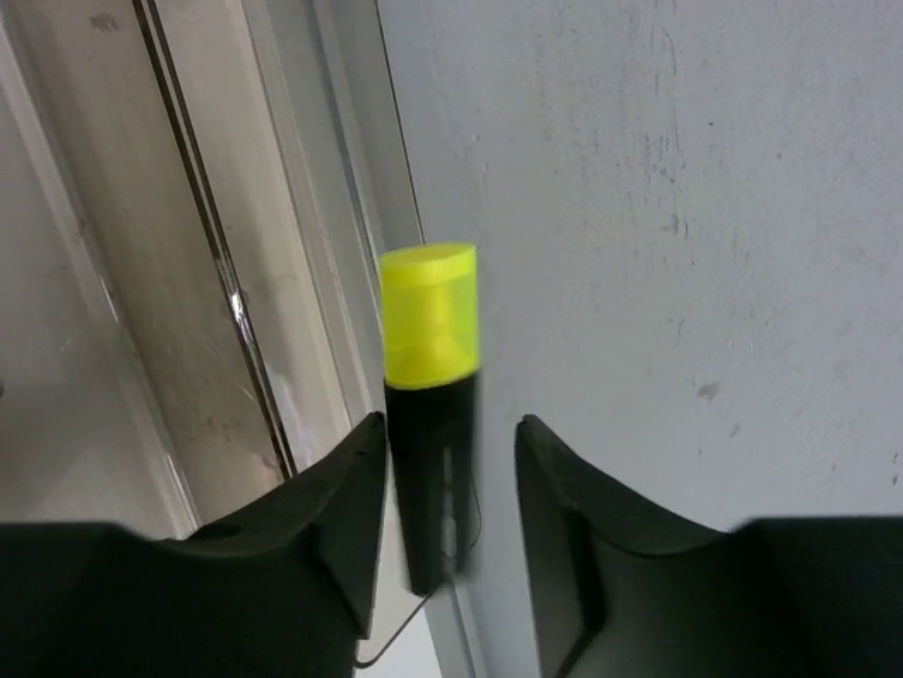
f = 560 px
1. With a tolerance of 0.7 inches, is the gripper pointed at the yellow highlighter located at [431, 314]? (Y/N)
N
